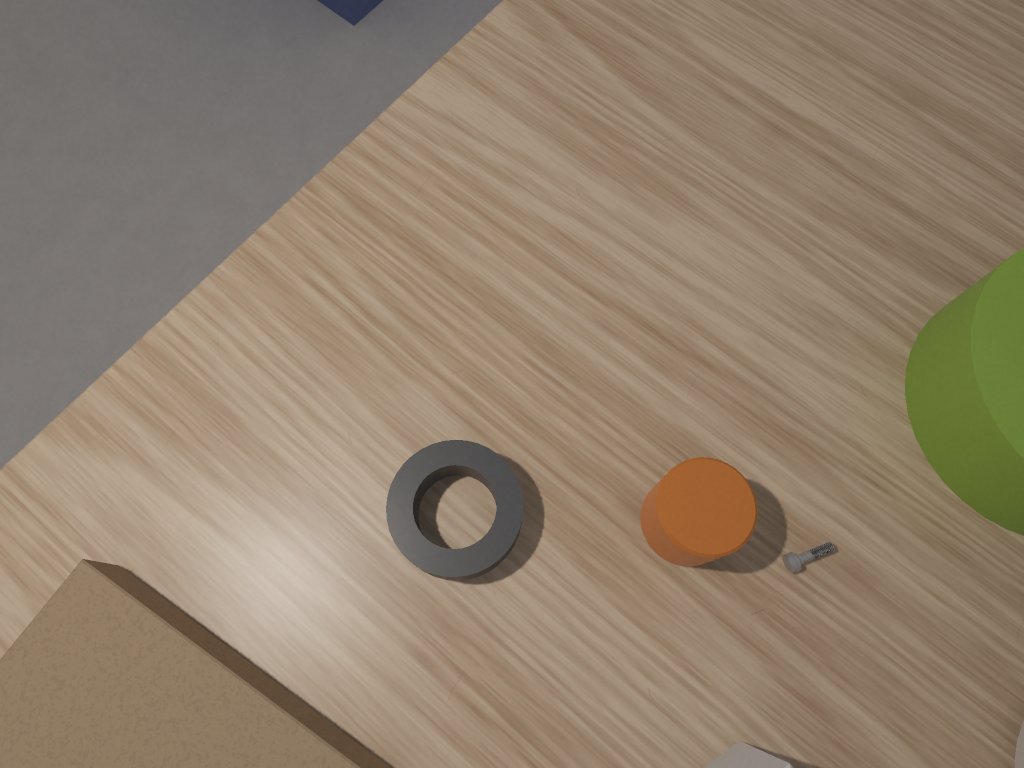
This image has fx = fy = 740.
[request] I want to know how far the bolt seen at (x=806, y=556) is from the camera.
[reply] 29.0 cm
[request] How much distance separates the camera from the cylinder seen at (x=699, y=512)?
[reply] 26.5 cm
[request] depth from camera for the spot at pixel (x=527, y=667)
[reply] 28.2 cm
